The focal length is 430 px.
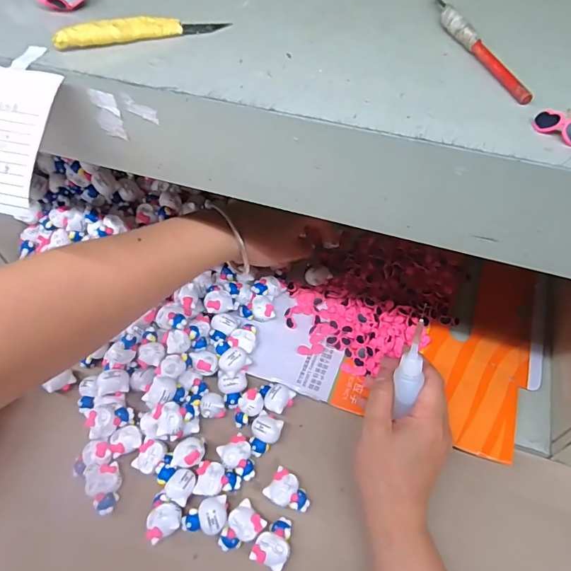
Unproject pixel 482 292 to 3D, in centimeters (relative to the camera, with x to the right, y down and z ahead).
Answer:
(20.6, 0.7, 44.2)

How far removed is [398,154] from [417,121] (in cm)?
1.6

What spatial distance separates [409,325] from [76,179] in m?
0.364

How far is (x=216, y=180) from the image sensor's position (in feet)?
0.801

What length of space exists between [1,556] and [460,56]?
45.9 centimetres

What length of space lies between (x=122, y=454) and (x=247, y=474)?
10.6 cm

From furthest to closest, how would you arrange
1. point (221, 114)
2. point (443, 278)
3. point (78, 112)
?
point (443, 278) > point (78, 112) > point (221, 114)

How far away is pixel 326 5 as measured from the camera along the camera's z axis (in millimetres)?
259

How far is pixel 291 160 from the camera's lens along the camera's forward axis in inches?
8.39

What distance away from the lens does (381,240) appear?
481 mm

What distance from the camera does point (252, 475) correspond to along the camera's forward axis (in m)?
0.360

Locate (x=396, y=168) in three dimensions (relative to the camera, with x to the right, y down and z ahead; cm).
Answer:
(5.1, -5.3, 19.4)

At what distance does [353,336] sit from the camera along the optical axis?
413mm

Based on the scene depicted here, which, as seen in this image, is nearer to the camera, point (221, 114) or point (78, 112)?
point (221, 114)

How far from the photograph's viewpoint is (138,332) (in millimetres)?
402

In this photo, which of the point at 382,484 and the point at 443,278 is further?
the point at 443,278

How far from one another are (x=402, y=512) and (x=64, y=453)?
279 millimetres

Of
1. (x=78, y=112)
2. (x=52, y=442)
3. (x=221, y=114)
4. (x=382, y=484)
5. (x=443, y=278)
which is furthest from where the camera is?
(x=443, y=278)

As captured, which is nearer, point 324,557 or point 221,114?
point 221,114

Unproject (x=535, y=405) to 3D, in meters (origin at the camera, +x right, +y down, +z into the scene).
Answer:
(0.220, 0.106, 0.373)

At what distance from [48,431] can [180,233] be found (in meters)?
0.226

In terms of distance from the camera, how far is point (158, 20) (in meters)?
0.240

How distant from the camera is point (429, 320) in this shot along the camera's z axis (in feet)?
1.391
